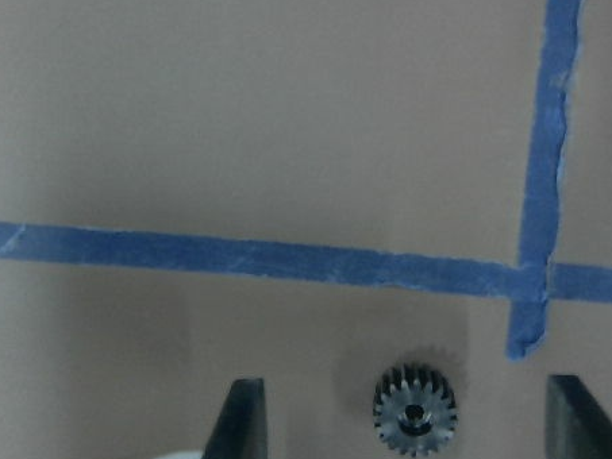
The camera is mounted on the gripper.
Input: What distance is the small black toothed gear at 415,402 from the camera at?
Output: 17 cm
